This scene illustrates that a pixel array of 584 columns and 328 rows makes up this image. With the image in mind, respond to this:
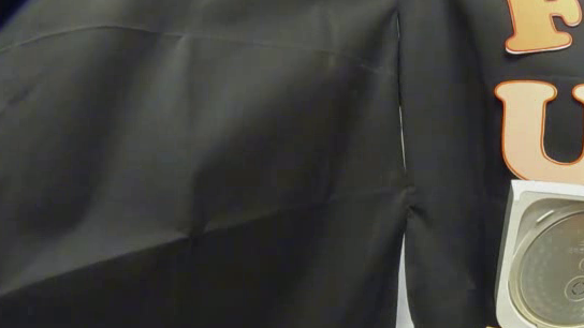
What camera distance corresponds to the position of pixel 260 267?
0.616 metres

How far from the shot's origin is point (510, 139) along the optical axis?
0.730 metres

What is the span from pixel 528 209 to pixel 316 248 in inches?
18.87

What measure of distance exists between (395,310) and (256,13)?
969 mm

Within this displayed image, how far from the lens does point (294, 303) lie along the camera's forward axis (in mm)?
659

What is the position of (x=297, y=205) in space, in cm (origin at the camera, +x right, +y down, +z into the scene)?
(1.2, 9.3, 68.9)

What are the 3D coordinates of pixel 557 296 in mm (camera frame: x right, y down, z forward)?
(332, 183, 306)

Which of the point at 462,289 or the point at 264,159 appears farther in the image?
the point at 462,289

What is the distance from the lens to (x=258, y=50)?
0.651 m

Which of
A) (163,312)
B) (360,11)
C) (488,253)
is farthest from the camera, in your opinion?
(360,11)

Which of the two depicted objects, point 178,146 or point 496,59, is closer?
point 178,146

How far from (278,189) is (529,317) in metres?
0.500

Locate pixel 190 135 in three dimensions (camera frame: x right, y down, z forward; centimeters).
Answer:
(-17.0, -6.0, 55.3)

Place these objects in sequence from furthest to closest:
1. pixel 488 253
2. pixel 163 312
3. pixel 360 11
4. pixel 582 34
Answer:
pixel 360 11
pixel 488 253
pixel 582 34
pixel 163 312

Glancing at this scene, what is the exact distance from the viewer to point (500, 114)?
76.5 centimetres

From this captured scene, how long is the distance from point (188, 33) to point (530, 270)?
0.691m

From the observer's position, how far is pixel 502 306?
1.092 feet

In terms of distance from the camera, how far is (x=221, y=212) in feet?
1.894

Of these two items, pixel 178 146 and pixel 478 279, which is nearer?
pixel 178 146

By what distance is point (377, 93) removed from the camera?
877 mm

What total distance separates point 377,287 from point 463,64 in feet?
2.465

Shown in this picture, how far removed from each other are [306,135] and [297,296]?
0.375 meters

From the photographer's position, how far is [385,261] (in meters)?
0.867
